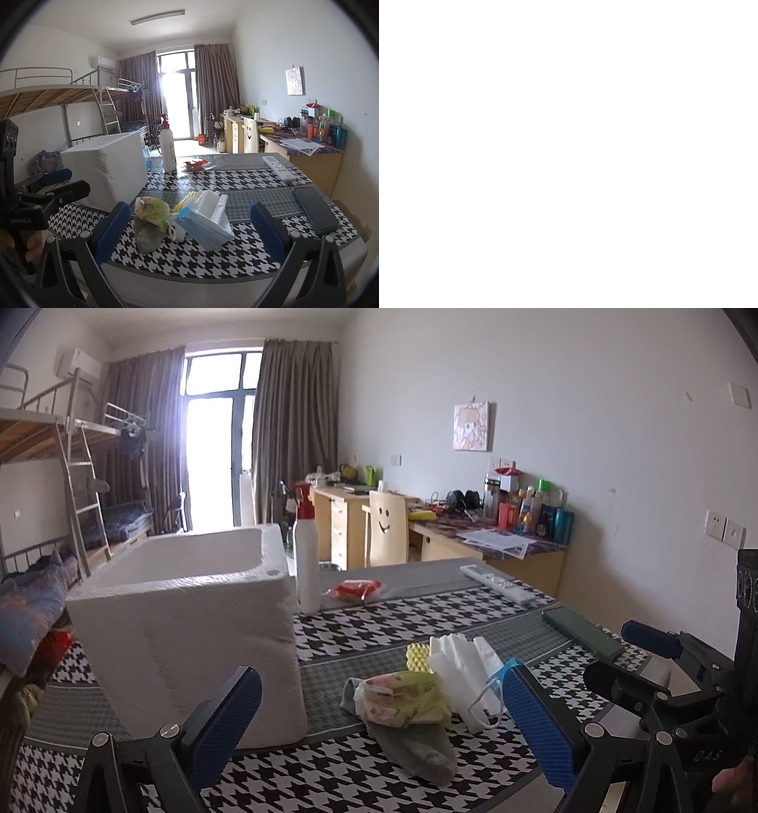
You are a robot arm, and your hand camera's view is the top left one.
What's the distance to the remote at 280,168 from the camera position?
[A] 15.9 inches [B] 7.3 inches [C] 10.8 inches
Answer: A
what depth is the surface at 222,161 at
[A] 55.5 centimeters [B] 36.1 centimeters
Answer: A
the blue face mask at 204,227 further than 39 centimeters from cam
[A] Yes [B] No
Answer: B
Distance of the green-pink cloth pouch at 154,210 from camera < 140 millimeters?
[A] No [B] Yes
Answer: A
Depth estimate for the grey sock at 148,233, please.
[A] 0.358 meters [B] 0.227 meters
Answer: B
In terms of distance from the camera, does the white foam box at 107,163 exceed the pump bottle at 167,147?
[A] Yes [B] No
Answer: B
